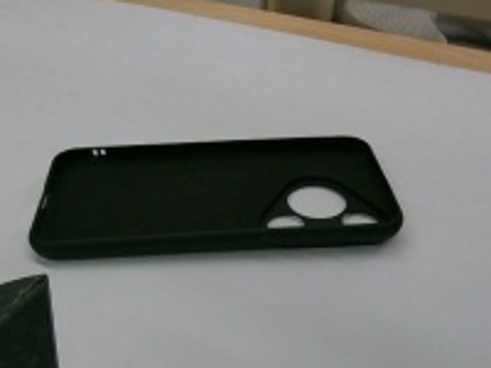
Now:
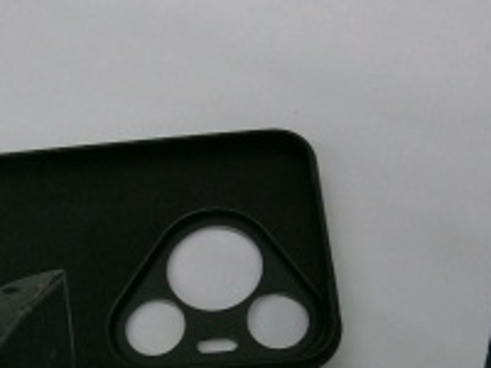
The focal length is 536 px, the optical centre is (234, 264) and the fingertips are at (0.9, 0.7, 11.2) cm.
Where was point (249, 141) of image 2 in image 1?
[330, 142]
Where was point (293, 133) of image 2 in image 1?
[357, 138]
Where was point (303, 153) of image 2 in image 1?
[364, 147]
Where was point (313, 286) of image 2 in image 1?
[381, 207]
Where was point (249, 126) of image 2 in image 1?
[330, 134]
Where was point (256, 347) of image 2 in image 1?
[348, 225]
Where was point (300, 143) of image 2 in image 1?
[362, 142]
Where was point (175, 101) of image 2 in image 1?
[277, 131]
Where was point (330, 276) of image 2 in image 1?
[392, 198]
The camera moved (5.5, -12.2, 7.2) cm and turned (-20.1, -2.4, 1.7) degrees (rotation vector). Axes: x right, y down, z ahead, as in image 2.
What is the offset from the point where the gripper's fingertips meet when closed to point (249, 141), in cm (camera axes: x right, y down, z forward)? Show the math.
Match in image 1: (330, 142)
Lens distortion: small
With the camera's turn undone = (330, 142) rotated by (20.1, 2.4, -1.7) degrees = (364, -89)
Shift in y = -89 - 141 = -230 px
Pixels from centre = -89 - 264 = -353 px
Depth = (focal length × move down - pixels from centre × move ahead) / shift = (536 × (-12.2) - (-353) × 7.2) / (-230) = (-6539.2 - (-2541.6)) / (-230) = -3997.6 / (-230) = 17.4 cm
Right of the camera = (x - centre x) × depth / focal length = (249 - 234) × 17.4 / 536 = 0.5 cm
Down from the camera = (y - centre y) × depth / focal length = (141 - 264) × 17.4 / 536 = -4.0 cm
Offset = (right, down, depth) - fingertips = (0.5, -4.0, 17.4) - (0.9, 0.7, 11.2) = (-0.4, -4.7, 6.2) cm
Between the fingers? no
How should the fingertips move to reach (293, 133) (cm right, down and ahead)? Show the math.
Match in image 1: (357, 138)
Lens distortion: small
With the camera's turn undone = (357, 138) rotated by (20.1, 2.4, -1.7) degrees = (396, -97)
Shift in y = -97 - 133 = -230 px
Pixels from centre = -97 - 264 = -361 px
Depth = (focal length × move down - pixels from centre × move ahead) / shift = (536 × (-12.2) - (-361) × 7.2) / (-230) = (-6539.2 - (-2599.2)) / (-230) = -3940 / (-230) = 17.1 cm
Right of the camera = (x - centre x) × depth / focal length = (293 - 234) × 17.1 / 536 = 1.9 cm
Down from the camera = (y - centre y) × depth / focal length = (133 - 264) × 17.1 / 536 = -4.2 cm
Offset = (right, down, depth) - fingertips = (1.9, -4.2, 17.1) - (0.9, 0.7, 11.2) = (1.0, -4.9, 5.9) cm
Between the fingers? no
